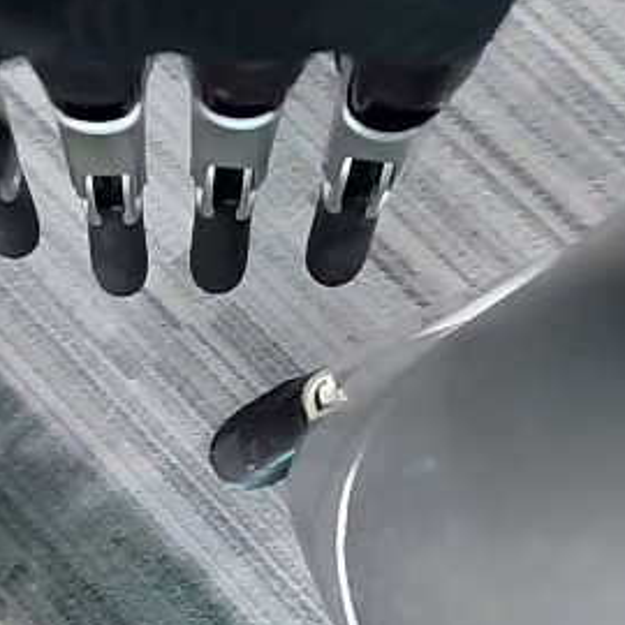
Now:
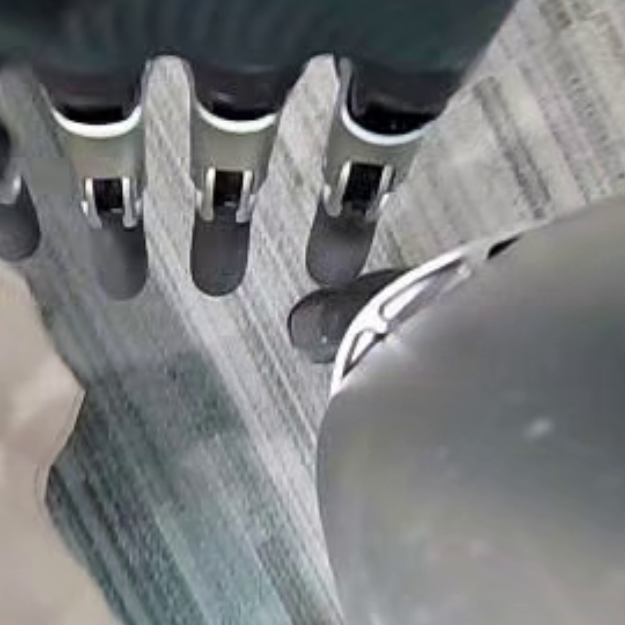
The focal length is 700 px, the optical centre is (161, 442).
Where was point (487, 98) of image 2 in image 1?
hidden
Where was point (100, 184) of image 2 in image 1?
on the gripper
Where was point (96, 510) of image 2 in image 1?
out of view
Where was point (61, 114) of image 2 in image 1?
on the gripper
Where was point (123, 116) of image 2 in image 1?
on the gripper
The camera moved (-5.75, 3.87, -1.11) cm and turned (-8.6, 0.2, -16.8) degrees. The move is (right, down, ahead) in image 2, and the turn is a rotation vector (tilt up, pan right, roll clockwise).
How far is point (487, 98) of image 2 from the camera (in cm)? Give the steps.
In image 1: hidden, so can't triangulate
Estimated depth ≈ 53.3 cm
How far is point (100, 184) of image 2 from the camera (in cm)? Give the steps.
In image 1: it moves with the camera, so can't triangulate
Estimated depth ≈ 14.6 cm
